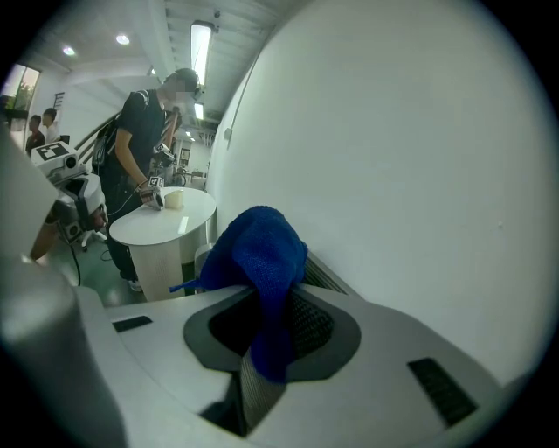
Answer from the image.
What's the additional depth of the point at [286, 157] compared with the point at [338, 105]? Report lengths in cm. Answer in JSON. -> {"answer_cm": 10.0}
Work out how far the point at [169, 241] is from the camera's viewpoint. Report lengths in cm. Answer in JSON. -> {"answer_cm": 49.3}
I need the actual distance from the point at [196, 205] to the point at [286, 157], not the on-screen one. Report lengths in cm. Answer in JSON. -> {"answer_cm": 93.3}
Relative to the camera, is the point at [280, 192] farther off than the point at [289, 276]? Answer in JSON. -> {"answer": true}
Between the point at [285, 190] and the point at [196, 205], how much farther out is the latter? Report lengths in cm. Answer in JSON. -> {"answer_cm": 68.5}
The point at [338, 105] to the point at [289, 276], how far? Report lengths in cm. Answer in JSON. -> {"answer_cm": 21.6}
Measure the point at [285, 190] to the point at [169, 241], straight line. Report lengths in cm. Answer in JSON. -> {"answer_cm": 58.1}
